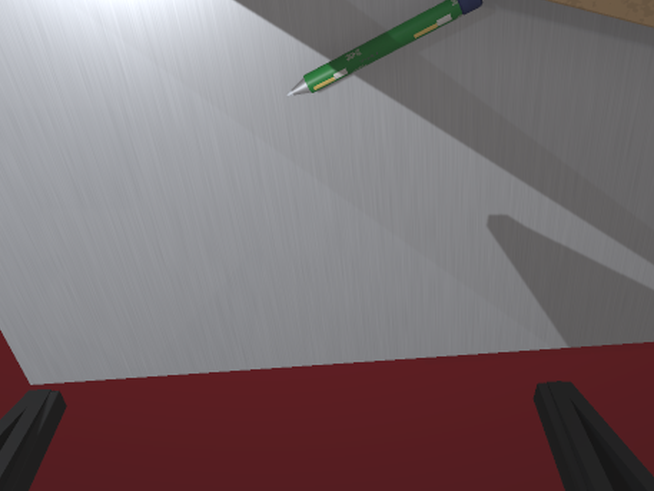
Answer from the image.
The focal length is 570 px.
- camera-nearest of the pen seen at x=389, y=40 and the spot at x=196, y=301: the pen seen at x=389, y=40
- sensor-to-spot at x=113, y=224 distance: 13.8 inches
- closest to lens, the spot at x=464, y=15 or the spot at x=515, y=457: the spot at x=464, y=15
- depth to the spot at x=256, y=347: 15.9 inches
